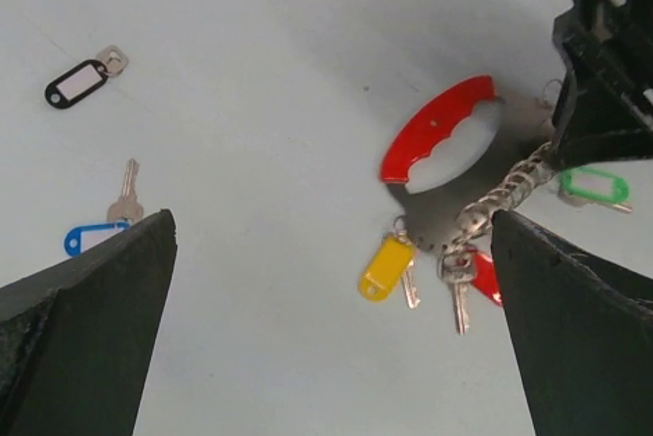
Drawing a vertical line through the blue-tagged key seen at [81, 238], how many of the silver key seen at [458, 265] and the blue-tagged key seen at [81, 238] lie strictly to its left in the picture: one or none?
A) one
B) none
=> B)
After swapping the positions of the blue-tagged key seen at [81, 238] and the silver key seen at [458, 265] in an editor, which side of the blue-tagged key seen at [81, 238] is the silver key seen at [458, 265] on, left or right?
A) right
B) left
=> B)
Seen from the wrist camera, if a straight sideways move brings the gripper against the red curved handle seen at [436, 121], which side of the red curved handle, left or right, gets touched?
A) right
B) left
=> B)
A scanner reads this picture one horizontal line at a time, beginning with the bottom line. Which of the silver key seen at [458, 265] or the red curved handle does it reach first?
A) the silver key
B) the red curved handle
=> A)
In pixel coordinates where y counts downward from the top row, which of the blue-tagged key seen at [81, 238] or the red curved handle has the smaller y value?
A) the blue-tagged key
B) the red curved handle
=> B)
